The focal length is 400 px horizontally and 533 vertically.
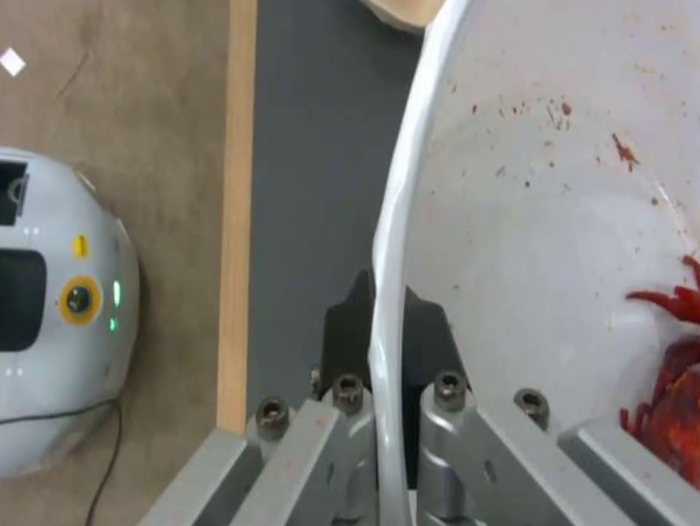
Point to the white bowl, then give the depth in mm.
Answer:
(573, 169), 185 mm

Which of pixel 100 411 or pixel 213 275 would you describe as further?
pixel 213 275

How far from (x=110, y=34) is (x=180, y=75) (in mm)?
239

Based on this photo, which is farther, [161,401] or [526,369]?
[161,401]

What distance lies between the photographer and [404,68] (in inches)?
21.21

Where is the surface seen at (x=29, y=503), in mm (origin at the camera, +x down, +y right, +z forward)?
(484, -859, 1041)

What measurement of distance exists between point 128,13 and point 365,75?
3.727 feet

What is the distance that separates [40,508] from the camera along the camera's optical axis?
3.424 feet

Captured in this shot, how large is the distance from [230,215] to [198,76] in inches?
38.83

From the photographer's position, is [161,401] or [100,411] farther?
[161,401]

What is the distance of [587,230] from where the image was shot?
189 mm

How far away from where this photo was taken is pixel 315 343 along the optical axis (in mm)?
461

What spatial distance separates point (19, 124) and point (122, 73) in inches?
12.46

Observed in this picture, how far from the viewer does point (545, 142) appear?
0.593 ft

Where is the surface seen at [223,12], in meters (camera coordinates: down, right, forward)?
(-0.643, -0.433, 1.327)

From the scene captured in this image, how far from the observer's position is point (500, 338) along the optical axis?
18.7 centimetres

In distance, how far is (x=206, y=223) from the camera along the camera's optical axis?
1.238 meters

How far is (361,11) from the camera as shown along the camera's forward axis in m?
0.538
